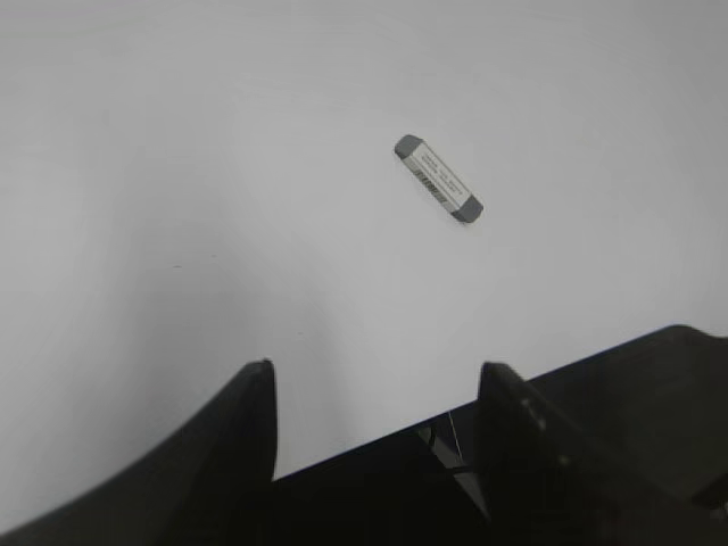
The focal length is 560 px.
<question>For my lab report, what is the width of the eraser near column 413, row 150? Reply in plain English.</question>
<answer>Width-wise, the eraser near column 413, row 150 comes in at 0.7 in.</answer>
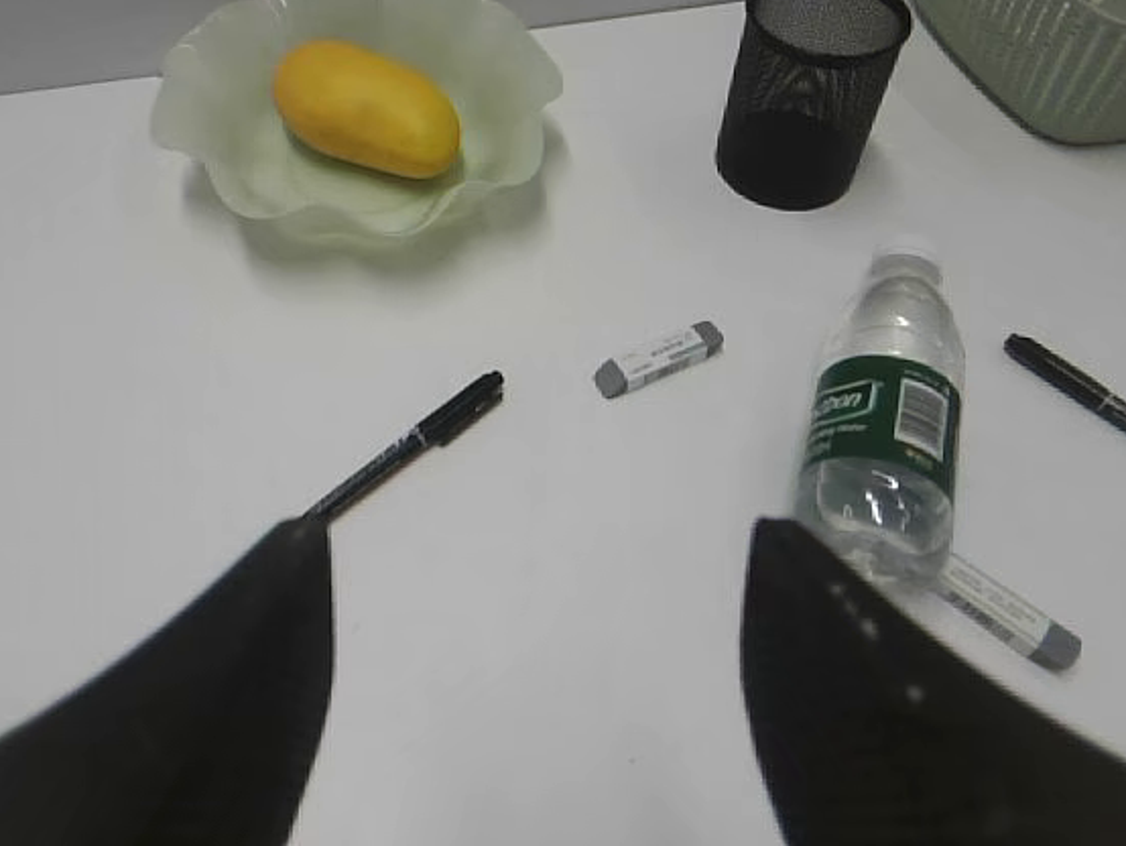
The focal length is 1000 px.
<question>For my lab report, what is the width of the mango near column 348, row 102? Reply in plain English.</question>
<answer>Width-wise, the mango near column 348, row 102 comes in at 2.4 in.</answer>
